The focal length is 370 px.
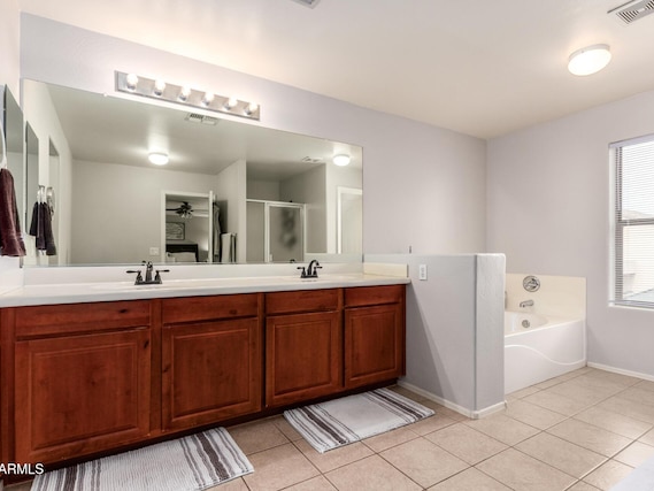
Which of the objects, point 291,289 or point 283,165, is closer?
point 291,289

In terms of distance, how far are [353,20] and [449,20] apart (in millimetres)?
577

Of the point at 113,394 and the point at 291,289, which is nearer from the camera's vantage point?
the point at 113,394

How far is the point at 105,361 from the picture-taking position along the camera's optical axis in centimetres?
179

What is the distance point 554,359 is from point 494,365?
1101 millimetres

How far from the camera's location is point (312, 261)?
120 inches

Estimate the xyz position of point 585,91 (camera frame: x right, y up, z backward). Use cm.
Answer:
(221, 132, -311)

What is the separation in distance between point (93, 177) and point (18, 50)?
2.50 ft

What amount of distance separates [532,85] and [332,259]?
86.9 inches

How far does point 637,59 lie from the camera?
2.59 metres

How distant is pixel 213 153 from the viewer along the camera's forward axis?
8.94ft

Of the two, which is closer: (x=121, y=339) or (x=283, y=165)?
(x=121, y=339)

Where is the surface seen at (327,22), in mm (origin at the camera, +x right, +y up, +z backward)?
(0, 1355, -2223)

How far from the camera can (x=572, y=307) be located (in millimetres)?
3577

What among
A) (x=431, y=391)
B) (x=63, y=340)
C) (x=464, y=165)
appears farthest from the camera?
(x=464, y=165)

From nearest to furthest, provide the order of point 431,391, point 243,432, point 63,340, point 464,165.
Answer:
point 63,340, point 243,432, point 431,391, point 464,165

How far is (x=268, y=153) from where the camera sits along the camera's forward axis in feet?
9.68

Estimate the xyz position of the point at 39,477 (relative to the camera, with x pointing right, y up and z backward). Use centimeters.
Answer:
(-135, -109, -173)

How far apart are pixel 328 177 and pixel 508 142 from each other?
237cm

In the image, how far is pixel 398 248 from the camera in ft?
12.0

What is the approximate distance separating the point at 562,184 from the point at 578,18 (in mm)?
1889

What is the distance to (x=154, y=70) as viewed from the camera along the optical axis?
249 cm

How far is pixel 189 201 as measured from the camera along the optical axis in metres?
2.62
